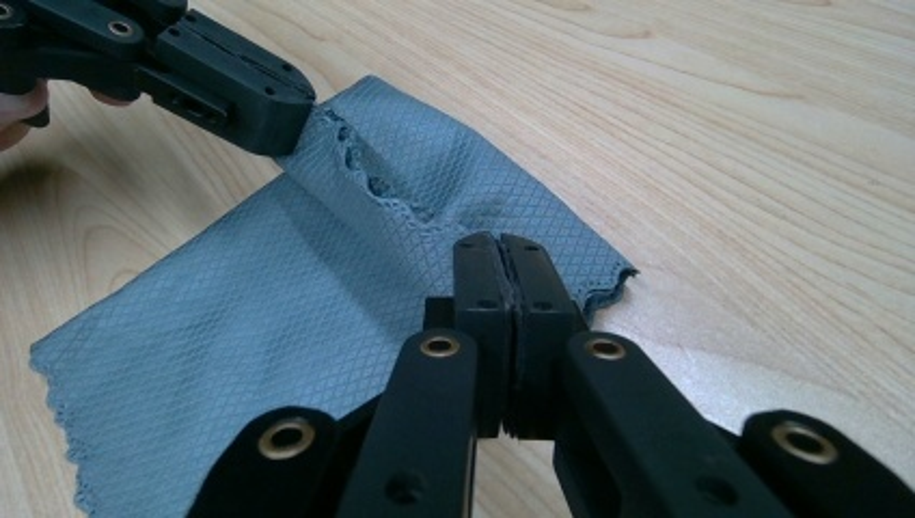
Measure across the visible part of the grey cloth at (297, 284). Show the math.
Real size ≈ 16.2 cm
Edges: (52, 407), (523, 172)
Size in the image = sqrt((523 - 52)^2 + (407 - 172)^2) = 526 px
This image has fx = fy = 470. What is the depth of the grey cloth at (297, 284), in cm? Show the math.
Depth = focal length * real size / size in the image = 470 * 16.2 / 526 = 14.5 cm
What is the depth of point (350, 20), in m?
0.236
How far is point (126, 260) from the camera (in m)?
0.170
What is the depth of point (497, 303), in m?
0.077
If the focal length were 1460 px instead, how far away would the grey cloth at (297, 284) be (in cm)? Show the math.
Depth = focal length * real size / size in the image = 1460 * 16.2 / 526 = 45.0 cm
